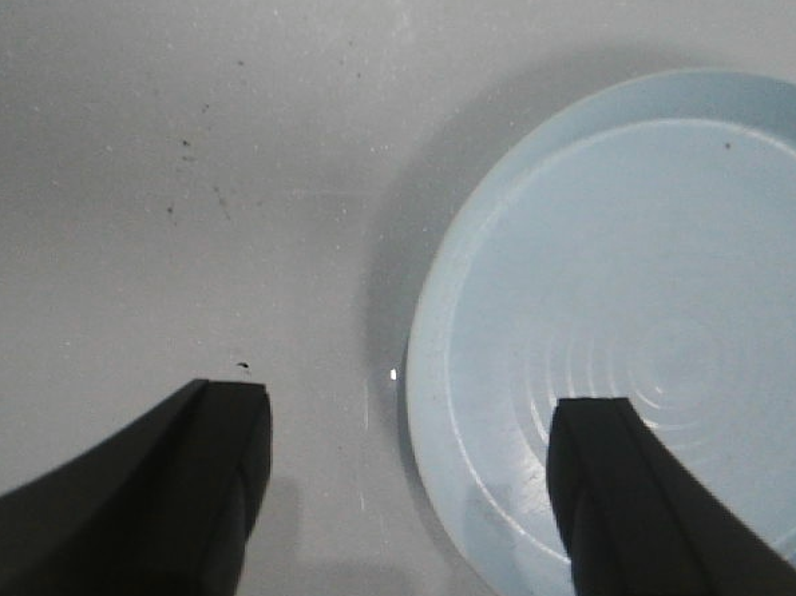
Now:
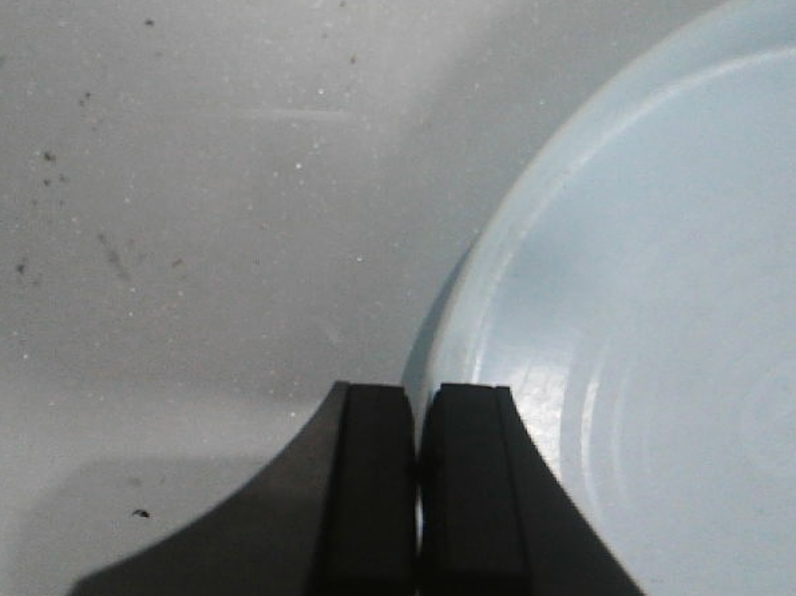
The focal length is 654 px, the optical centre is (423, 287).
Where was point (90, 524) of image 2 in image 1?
[211, 370]
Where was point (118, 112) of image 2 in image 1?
[223, 116]
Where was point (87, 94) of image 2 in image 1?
[205, 103]
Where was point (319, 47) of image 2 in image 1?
[337, 70]
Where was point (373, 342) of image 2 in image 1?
[380, 250]
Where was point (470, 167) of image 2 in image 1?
[433, 137]
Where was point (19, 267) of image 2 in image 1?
[169, 209]
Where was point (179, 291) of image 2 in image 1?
[261, 221]
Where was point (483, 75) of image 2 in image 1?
[437, 80]
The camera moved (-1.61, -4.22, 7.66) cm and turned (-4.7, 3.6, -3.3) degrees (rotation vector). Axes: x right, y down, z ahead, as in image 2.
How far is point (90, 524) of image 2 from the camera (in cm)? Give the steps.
Same point in image 1: (211, 370)
Lens distortion: small
Corrected for the turn = (211, 370) rotated by (4.7, -3.6, 3.3) degrees = (163, 304)
Parallax in y = 304 - 524 = -220 px
Pixels from centre = 304 - 287 = 17 px
Depth = (focal length * move down - pixels from centre * move ahead) / parallax = (654 * (-4.22) - 17 * 7.66) / (-220) = (-2759.88 - 130.22) / (-220) = -2890.1 / (-220) = 13.1 cm
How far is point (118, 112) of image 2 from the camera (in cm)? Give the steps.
Same point in image 1: (223, 116)
Lens distortion: small
Corrected for the turn = (223, 116) rotated by (4.7, -3.6, 3.3) degrees = (183, 40)
Parallax in y = 40 - 112 = -72 px
Pixels from centre = 40 - 287 = -247 px
Depth = (focal length * move down - pixels from centre * move ahead) / parallax = (654 * (-4.22) - (-247) * 7.66) / (-72) = (-2759.88 - (-1892.02)) / (-72) = -867.86 / (-72) = 12.1 cm
